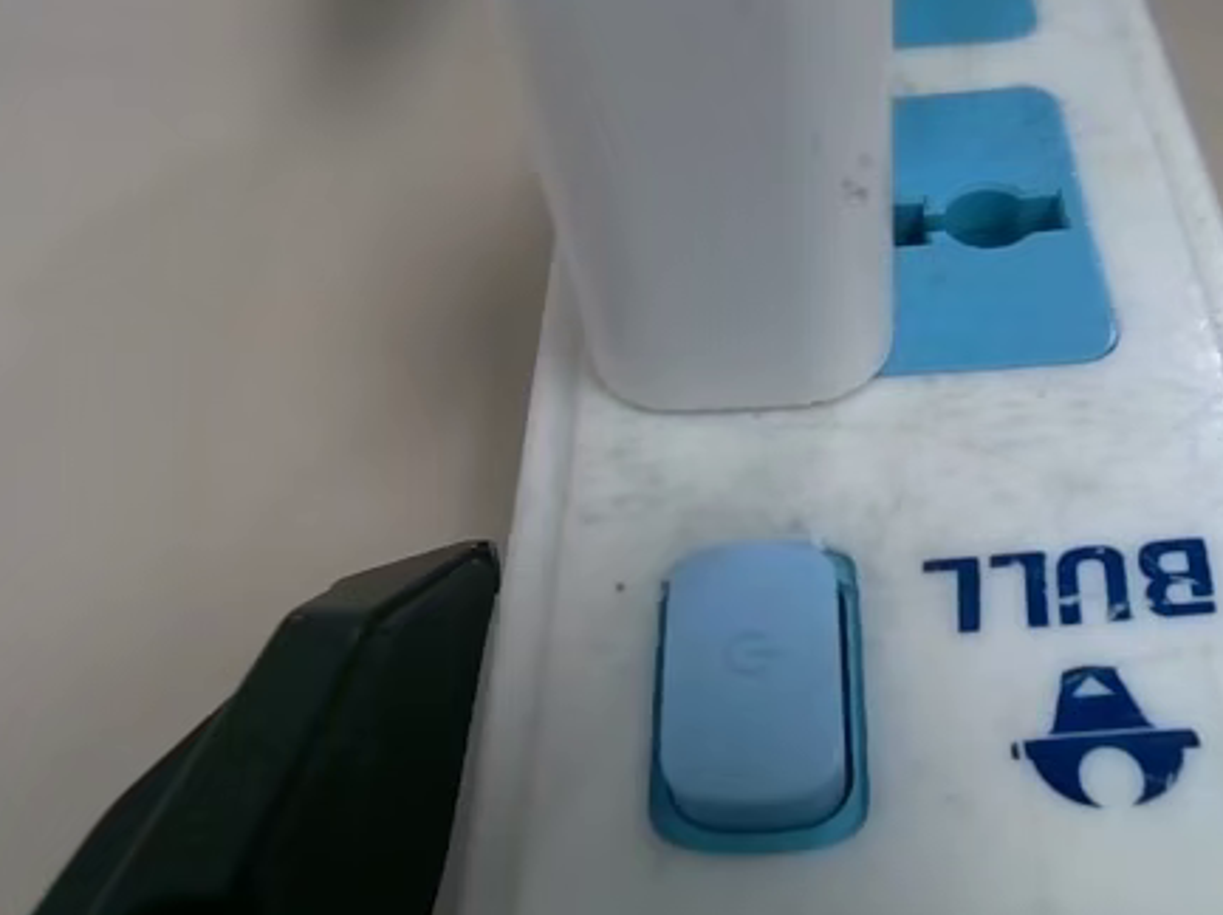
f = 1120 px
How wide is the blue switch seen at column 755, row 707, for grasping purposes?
Somewhere near 1.3 centimetres.
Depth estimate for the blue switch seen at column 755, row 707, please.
It's about 7.0 centimetres away.
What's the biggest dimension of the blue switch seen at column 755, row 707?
Estimated 2.0 centimetres.
